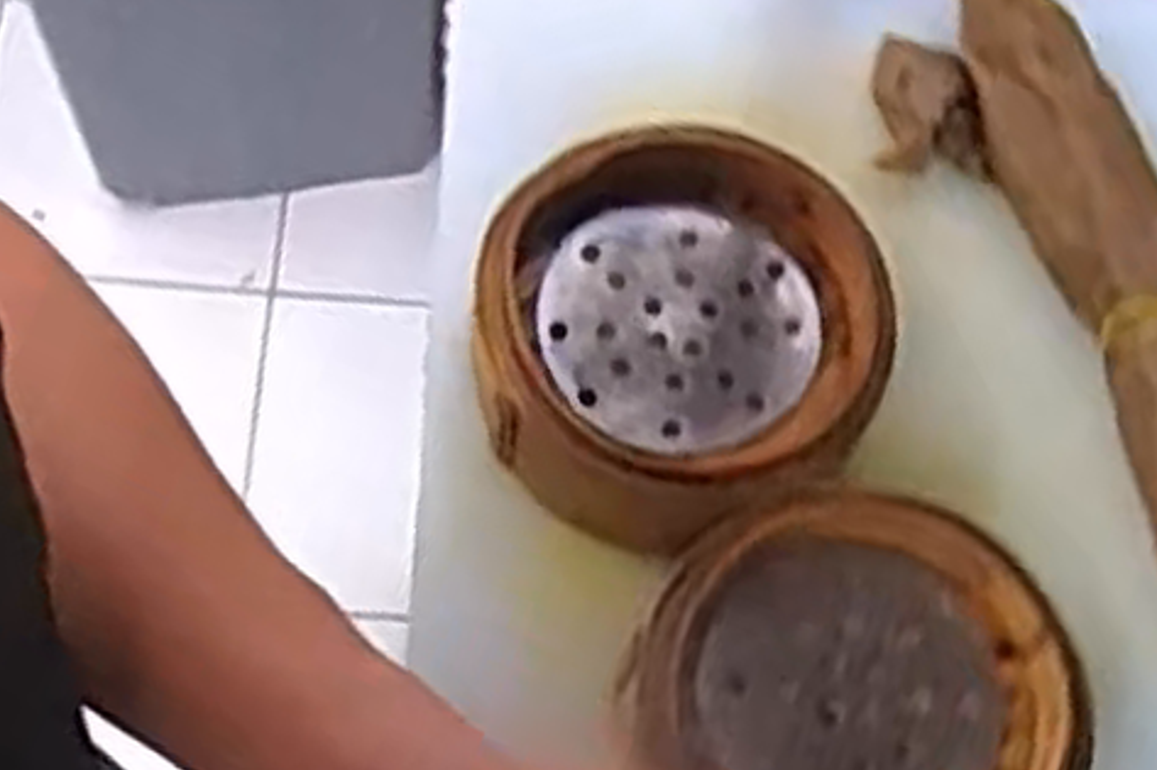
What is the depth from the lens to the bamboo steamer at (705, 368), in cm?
64.2
